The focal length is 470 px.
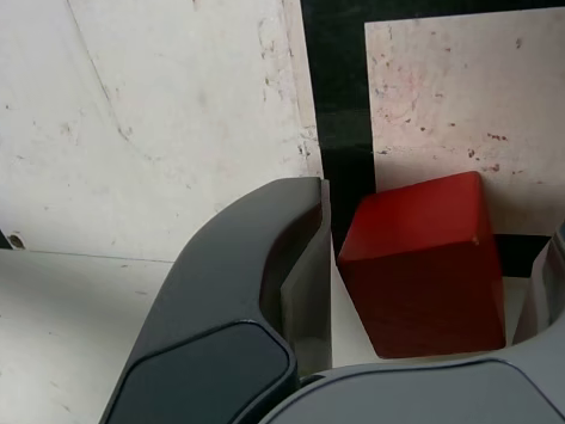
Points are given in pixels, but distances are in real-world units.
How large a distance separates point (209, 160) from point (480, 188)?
0.304 feet

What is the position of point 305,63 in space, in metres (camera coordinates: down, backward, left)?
(-0.044, -0.140, -0.007)

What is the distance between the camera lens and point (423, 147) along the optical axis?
0.463ft

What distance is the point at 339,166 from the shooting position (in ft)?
0.507

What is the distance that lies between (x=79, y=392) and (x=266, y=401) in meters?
0.289

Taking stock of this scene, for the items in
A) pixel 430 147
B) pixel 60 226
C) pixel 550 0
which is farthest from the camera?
pixel 60 226

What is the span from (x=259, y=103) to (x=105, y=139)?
6.6cm

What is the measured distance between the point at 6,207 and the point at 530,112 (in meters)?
0.220

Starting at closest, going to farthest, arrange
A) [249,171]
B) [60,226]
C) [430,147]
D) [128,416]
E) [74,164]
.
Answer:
[128,416]
[430,147]
[249,171]
[74,164]
[60,226]

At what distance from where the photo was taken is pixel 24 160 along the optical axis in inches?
7.98

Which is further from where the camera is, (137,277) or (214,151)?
(137,277)

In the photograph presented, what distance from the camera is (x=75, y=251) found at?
22.5 cm

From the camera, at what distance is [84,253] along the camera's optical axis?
0.735ft

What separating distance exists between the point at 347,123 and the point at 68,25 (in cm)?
9.7

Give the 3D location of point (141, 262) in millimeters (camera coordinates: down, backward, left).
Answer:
(23, -214, 63)

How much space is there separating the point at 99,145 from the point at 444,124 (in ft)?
0.417

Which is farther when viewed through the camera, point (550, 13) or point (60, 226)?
point (60, 226)

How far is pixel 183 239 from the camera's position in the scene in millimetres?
197

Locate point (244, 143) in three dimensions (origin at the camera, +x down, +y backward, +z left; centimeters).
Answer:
(-2.3, -16.2, 1.3)

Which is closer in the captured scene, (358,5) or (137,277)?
(358,5)

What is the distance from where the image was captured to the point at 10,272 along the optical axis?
0.253m

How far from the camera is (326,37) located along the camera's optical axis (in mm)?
134

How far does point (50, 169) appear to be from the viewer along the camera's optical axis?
200mm
